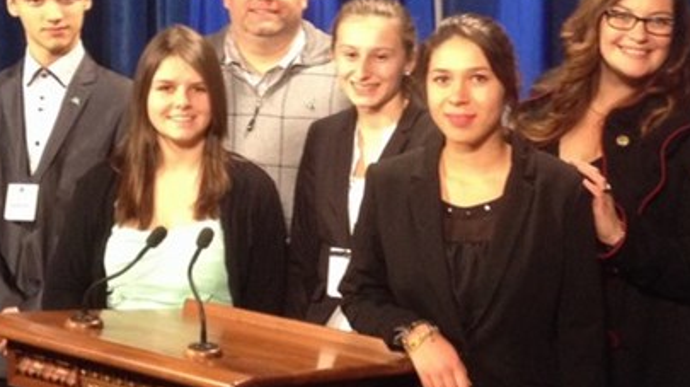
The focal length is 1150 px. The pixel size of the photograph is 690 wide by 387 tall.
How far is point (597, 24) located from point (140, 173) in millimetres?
991

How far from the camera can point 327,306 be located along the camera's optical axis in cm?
258

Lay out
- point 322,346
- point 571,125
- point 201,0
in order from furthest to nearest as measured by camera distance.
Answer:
point 201,0, point 571,125, point 322,346

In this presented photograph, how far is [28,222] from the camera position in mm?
2993

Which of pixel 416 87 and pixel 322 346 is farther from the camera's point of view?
pixel 416 87

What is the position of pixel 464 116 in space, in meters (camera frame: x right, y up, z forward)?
(0.21, 0.13, 1.99)

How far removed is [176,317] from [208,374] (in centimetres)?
45

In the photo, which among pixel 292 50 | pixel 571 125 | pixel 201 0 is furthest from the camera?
pixel 201 0

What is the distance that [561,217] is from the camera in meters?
1.99

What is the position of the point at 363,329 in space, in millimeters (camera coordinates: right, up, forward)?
(34, -245, 2061)

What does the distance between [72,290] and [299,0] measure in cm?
97

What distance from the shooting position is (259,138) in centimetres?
292

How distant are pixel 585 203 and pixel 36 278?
156 centimetres

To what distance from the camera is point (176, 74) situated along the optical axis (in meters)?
2.40

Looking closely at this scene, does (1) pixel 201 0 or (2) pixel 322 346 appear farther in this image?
(1) pixel 201 0

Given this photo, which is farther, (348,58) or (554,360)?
(348,58)

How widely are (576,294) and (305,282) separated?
84 centimetres

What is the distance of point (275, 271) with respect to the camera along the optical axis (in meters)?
2.51

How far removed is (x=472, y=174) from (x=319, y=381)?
1.71 feet

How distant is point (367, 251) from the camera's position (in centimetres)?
212

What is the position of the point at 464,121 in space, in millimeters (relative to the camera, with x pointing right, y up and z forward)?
(207, 124, 1995)

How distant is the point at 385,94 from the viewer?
8.43 feet

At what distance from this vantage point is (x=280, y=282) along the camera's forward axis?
2539 millimetres
